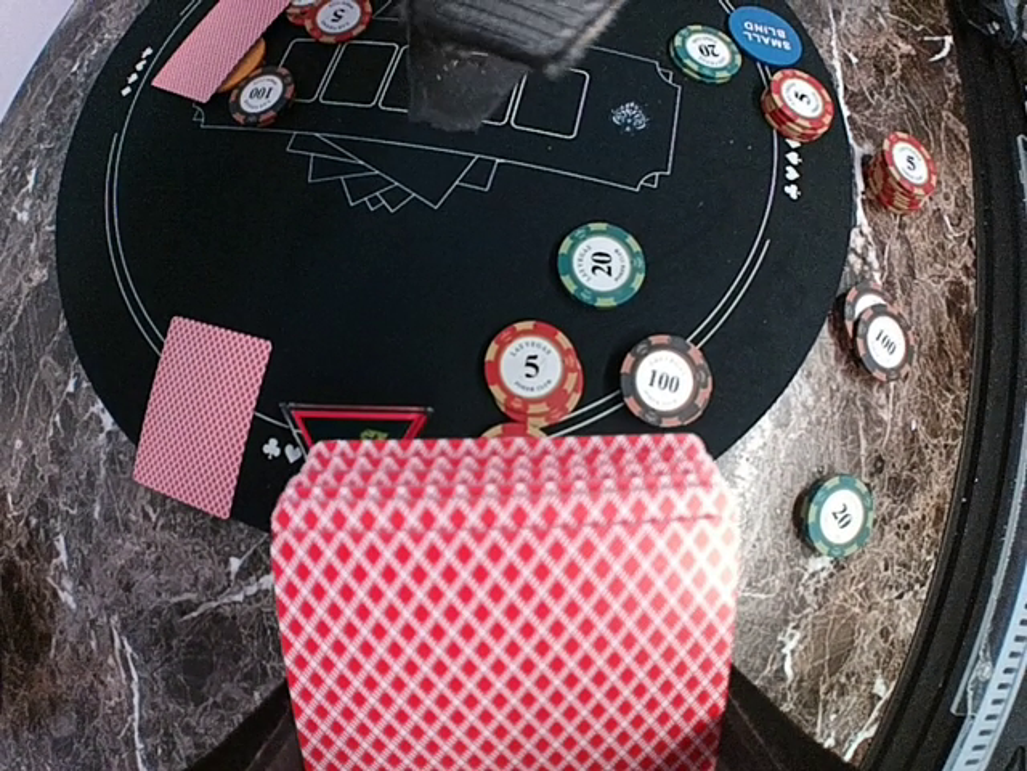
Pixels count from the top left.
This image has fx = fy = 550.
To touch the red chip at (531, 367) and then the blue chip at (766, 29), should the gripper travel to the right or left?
Right.

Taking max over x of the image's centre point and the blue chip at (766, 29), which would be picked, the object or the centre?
The object.

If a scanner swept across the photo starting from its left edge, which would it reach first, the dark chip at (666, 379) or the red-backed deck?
The red-backed deck.

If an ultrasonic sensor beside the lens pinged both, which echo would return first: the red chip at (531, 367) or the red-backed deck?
The red-backed deck.

